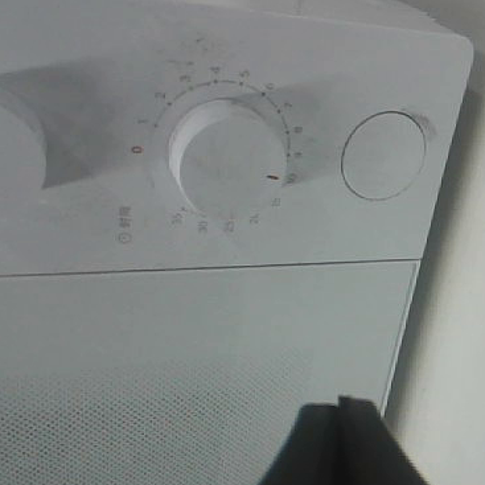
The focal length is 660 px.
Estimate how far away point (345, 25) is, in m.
0.226
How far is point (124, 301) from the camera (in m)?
0.246
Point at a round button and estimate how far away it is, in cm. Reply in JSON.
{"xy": [385, 148], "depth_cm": 25.3}
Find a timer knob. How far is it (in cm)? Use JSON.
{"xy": [226, 152], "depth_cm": 21.3}
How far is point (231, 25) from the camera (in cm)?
21.1
